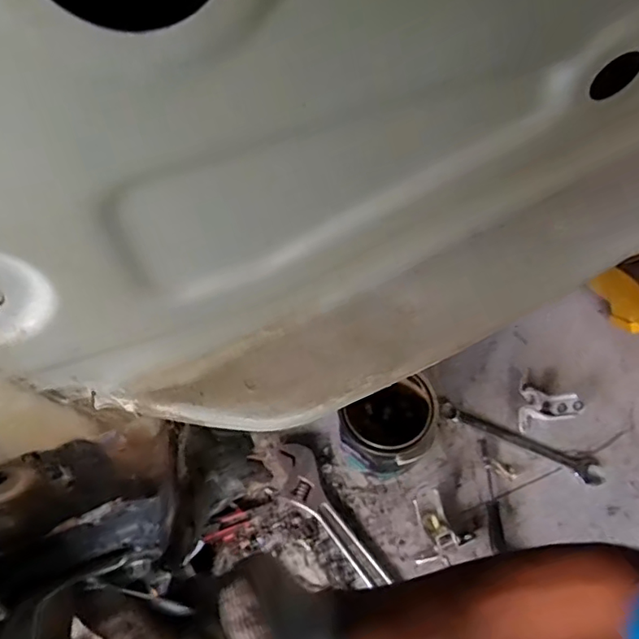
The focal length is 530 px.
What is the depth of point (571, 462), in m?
0.91
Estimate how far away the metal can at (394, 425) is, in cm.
89.3
